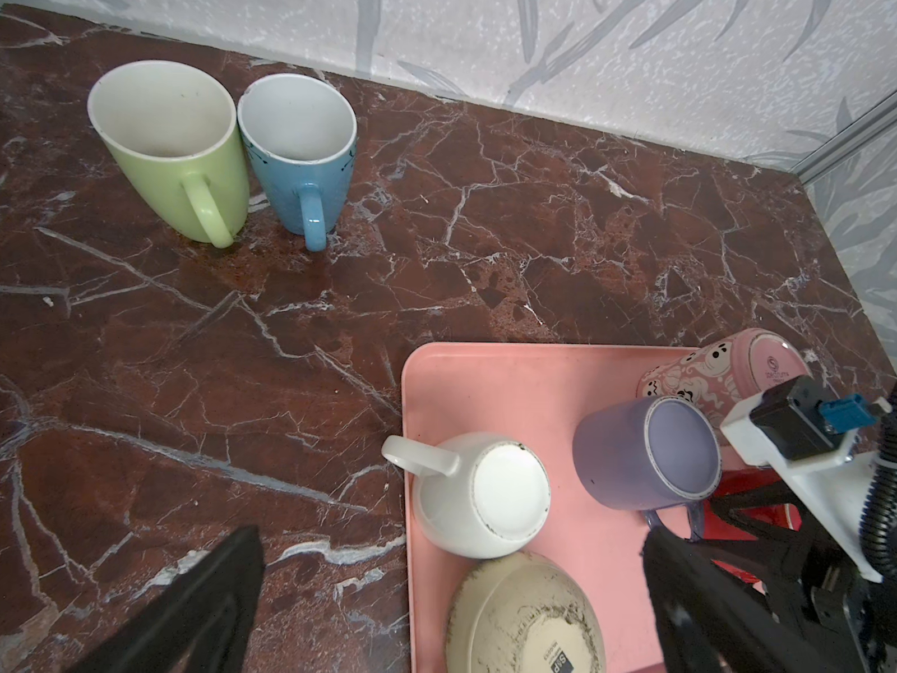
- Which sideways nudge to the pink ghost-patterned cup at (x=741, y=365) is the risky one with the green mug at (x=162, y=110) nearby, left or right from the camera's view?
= left
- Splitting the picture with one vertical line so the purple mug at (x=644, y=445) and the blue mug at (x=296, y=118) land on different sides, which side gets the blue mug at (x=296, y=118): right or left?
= left
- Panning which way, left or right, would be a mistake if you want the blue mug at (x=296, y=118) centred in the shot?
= right
